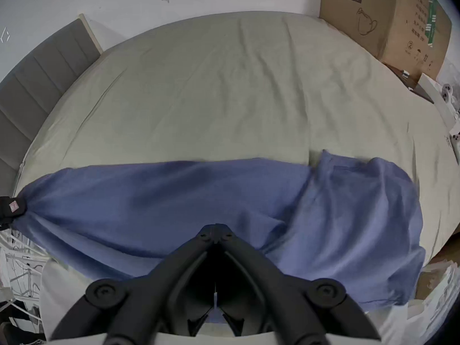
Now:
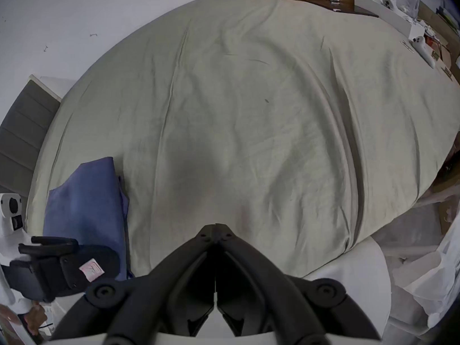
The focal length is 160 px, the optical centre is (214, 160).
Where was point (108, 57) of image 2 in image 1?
[179, 30]
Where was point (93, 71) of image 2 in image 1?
[156, 37]
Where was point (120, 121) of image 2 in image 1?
[228, 113]
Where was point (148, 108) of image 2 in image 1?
[275, 117]
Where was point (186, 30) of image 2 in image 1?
[290, 45]
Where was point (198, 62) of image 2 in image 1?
[323, 94]
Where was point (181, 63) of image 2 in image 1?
[303, 84]
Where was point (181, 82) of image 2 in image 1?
[311, 107]
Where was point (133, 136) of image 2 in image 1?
[257, 143]
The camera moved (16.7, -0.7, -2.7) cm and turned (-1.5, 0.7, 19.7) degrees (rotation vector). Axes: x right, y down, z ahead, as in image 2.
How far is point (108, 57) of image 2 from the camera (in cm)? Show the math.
In image 1: (179, 30)
Lens distortion: too large to triangulate
Depth by eye ≈ 59.3 cm
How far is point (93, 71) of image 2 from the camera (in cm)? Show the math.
In image 1: (156, 37)
Lens distortion: too large to triangulate
Depth by eye ≈ 61.1 cm
